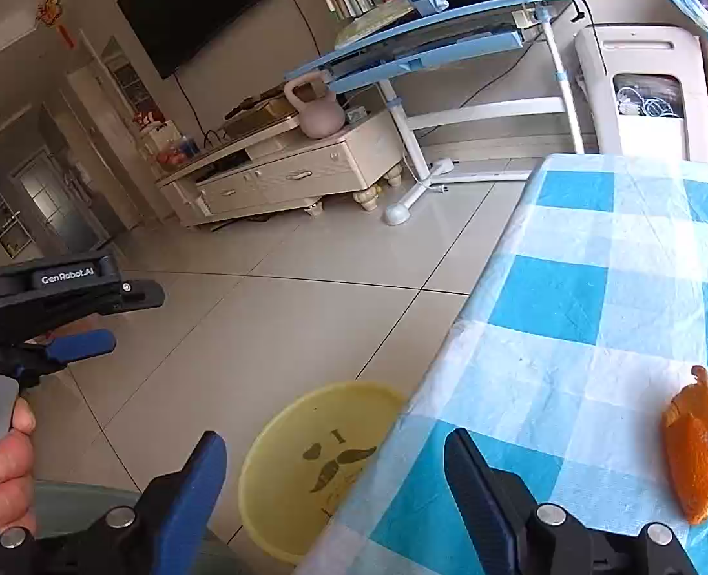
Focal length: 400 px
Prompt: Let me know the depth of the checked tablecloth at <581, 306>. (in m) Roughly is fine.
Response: It's about 0.17 meters away.

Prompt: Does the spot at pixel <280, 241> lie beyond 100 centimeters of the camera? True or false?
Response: true

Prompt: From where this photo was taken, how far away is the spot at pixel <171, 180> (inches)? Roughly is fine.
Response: It's about 86 inches away.

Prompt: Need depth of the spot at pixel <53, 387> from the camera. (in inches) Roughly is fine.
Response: 65 inches, roughly.

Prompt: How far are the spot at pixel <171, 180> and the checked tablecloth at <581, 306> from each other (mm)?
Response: ~2457 millimeters

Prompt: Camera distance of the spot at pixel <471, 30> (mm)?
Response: Approximately 795 millimeters.

